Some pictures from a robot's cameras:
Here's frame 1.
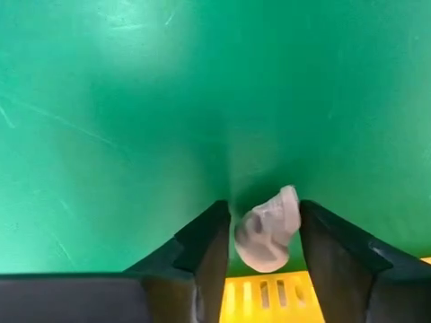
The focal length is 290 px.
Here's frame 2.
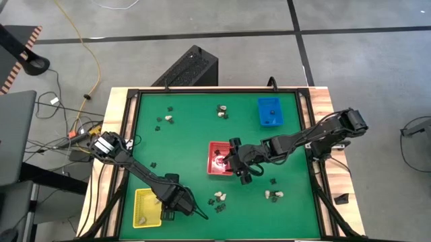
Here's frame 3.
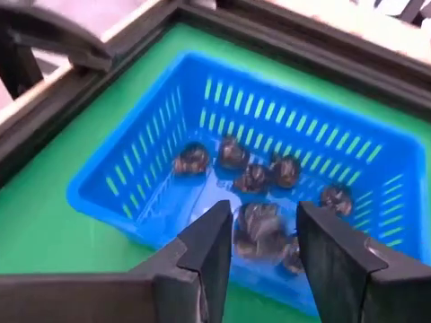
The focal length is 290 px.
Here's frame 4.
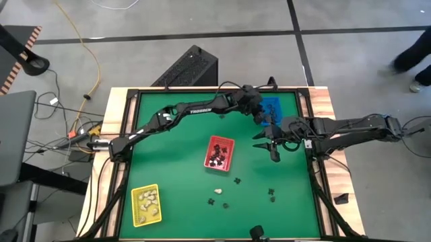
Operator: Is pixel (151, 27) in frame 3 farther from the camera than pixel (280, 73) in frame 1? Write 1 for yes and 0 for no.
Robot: 1
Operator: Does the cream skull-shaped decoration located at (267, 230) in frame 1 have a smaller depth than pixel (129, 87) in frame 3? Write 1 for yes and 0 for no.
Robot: 1
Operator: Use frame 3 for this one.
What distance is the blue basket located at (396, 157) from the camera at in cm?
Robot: 16.5
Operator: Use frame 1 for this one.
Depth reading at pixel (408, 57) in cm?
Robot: 8.1
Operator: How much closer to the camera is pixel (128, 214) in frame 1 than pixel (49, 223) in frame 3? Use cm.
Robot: 5.4
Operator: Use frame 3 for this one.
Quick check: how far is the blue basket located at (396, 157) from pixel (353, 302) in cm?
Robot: 13.3
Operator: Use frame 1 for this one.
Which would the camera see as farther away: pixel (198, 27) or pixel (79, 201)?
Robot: pixel (79, 201)
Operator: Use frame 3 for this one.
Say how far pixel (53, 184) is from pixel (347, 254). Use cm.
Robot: 16.8
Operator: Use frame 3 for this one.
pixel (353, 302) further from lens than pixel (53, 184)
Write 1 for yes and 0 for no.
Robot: 0
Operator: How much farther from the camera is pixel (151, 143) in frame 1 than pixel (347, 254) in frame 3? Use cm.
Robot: 3.3
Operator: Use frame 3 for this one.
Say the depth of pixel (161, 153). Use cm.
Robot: 18.0
